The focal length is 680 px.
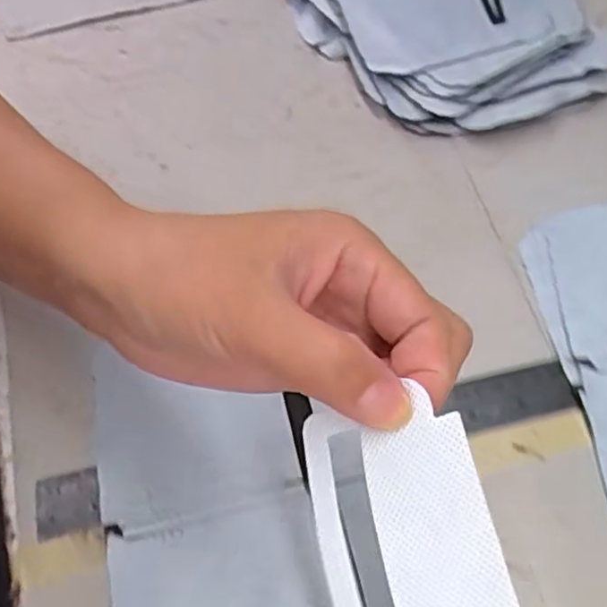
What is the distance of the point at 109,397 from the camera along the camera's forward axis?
1.112 ft

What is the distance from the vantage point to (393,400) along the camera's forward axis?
0.19 meters

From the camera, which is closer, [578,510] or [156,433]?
[578,510]

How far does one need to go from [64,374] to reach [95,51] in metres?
0.25

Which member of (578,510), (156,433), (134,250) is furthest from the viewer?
(156,433)

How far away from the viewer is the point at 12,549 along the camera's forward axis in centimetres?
30.2

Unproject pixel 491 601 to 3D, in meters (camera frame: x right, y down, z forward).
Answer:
(0.048, 0.075, 0.164)

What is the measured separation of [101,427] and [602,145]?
0.33m

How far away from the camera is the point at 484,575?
167 millimetres

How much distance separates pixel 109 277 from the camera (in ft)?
0.70

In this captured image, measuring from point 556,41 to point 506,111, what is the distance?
0.06 metres

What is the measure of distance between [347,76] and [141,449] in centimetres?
27.8

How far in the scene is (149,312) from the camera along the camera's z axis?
0.20m

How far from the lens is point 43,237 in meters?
0.24

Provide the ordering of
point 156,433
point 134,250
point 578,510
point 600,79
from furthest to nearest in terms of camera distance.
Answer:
point 600,79 > point 156,433 > point 578,510 > point 134,250

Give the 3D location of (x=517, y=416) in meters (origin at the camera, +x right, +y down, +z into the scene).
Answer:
(0.105, 0.056, 0.322)

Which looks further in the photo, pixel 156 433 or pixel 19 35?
pixel 19 35

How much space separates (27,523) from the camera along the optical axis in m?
0.31

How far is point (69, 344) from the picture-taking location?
35.5 centimetres

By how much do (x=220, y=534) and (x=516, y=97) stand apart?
1.017 ft

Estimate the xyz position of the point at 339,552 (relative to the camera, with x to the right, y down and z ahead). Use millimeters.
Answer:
(11, 72, 191)

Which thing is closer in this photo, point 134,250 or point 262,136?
point 134,250

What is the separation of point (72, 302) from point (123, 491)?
11.1 cm
